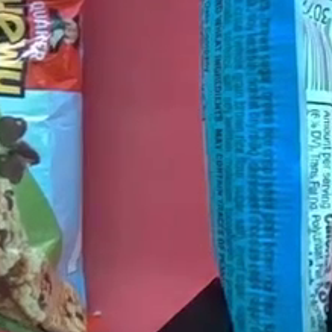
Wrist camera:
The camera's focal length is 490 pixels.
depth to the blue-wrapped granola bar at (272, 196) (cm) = 7.9
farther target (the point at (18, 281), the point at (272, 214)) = point at (18, 281)
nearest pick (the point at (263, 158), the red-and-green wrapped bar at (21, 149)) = point at (263, 158)
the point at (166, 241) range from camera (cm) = 16.0
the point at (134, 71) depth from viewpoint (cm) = 15.3
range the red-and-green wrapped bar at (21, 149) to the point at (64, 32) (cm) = 3.2
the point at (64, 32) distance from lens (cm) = 13.6
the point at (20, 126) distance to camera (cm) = 13.5
